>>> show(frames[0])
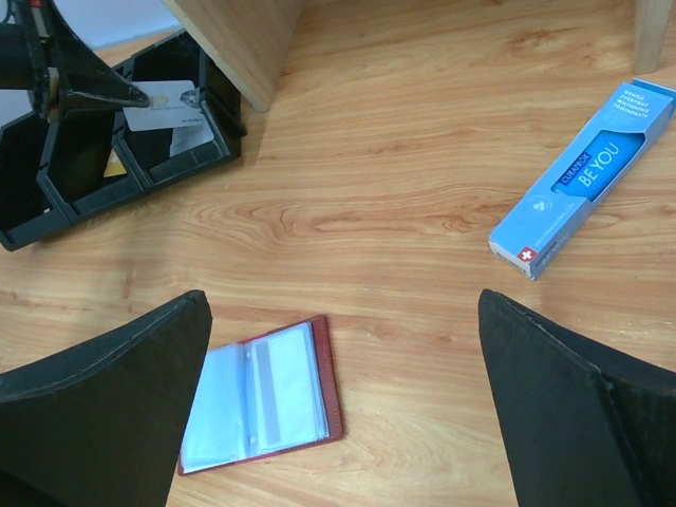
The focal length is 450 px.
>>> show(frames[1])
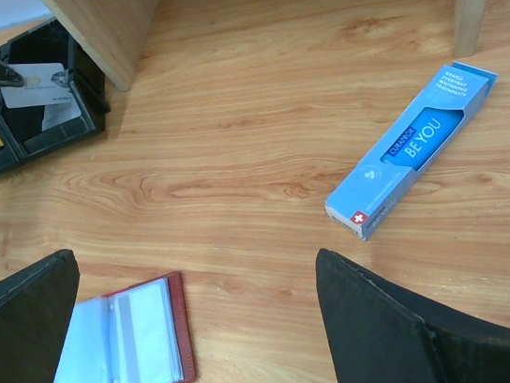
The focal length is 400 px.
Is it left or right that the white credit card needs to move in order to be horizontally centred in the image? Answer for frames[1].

right

